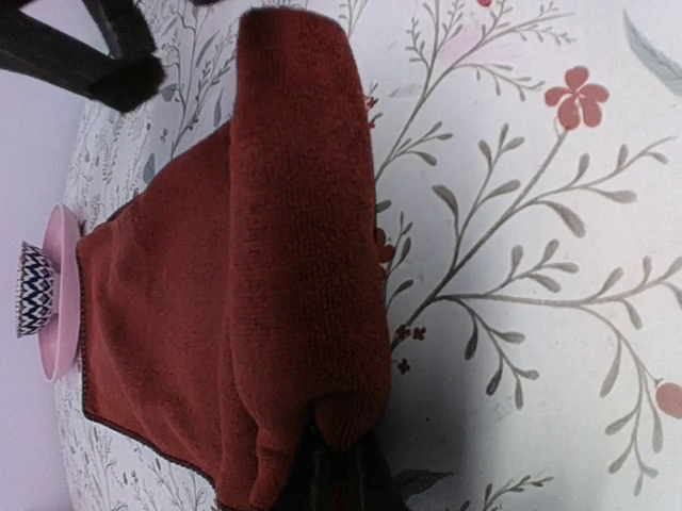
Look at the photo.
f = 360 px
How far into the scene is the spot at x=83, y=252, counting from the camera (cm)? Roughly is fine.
Its depth is about 23 centimeters.
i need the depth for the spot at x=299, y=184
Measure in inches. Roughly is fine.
The camera is 3 inches from the spot at x=299, y=184.
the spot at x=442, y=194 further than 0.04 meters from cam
yes
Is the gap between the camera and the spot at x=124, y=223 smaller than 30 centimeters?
yes
